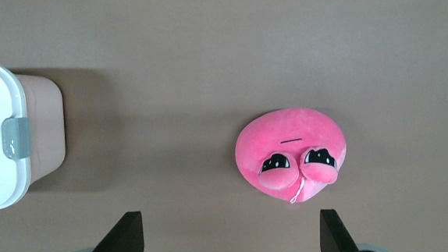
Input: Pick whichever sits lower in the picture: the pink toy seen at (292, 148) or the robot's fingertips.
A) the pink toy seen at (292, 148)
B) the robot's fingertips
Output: B)
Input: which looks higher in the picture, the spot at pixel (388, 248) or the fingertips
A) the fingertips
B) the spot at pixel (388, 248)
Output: A)
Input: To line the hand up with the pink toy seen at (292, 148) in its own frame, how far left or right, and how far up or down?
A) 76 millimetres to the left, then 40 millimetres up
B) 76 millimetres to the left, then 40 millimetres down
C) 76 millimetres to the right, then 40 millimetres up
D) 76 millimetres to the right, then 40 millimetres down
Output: D)
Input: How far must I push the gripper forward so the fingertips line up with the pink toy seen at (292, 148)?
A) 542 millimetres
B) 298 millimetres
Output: B)
